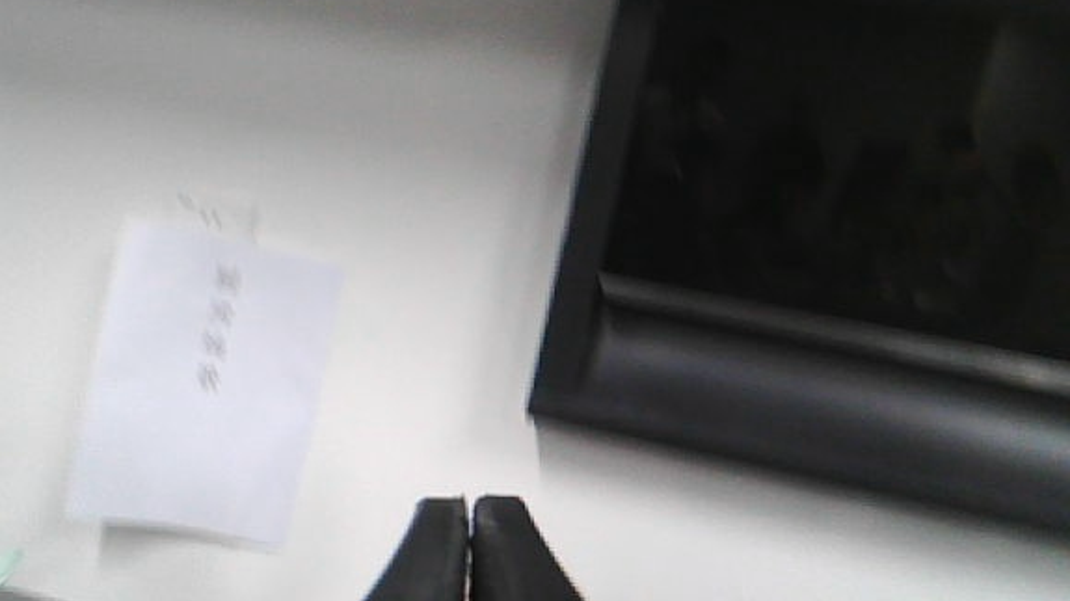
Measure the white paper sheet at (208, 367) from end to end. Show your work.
Actual size: about 27.8 cm
Edge pixels: (175, 525), (235, 241)
Size in the image = sqrt((235 - 175)^2 + (525 - 241)^2) = 290 px
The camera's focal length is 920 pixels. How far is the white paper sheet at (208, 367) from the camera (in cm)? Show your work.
Distance = focal length * actual size / size in the image = 920 * 27.8 / 290 = 88.2 cm
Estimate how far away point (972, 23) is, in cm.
69.1
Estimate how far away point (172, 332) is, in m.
0.844
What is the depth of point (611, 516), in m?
0.832
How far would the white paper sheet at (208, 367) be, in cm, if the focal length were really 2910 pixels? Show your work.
Distance = focal length * actual size / size in the image = 2910 * 27.8 / 290 = 279.0 cm
